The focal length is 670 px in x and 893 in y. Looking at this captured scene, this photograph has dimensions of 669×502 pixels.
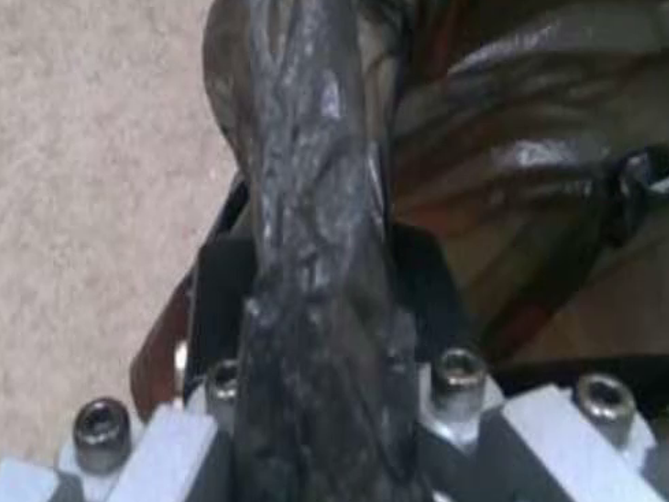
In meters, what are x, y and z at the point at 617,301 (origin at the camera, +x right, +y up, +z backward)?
(0.086, -0.011, -0.221)

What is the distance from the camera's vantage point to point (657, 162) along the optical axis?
203mm

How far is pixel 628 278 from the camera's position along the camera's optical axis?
0.721ft

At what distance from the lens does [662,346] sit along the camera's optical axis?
223mm

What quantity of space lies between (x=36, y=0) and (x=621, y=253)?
24.49 inches

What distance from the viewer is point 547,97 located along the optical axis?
190mm

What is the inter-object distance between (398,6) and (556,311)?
12.0cm

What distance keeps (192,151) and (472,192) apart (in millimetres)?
456

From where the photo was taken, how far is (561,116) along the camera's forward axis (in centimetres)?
19.4

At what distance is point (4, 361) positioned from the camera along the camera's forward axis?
0.47 m

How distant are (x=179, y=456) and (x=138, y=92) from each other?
58.9 centimetres

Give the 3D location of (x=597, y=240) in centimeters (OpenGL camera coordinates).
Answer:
(7.7, 0.3, -21.0)

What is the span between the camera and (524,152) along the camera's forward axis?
0.646 feet

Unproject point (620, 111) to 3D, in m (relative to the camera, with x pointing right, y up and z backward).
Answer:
(0.078, 0.030, -0.196)

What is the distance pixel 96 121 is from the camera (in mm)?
601

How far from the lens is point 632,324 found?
0.727 feet
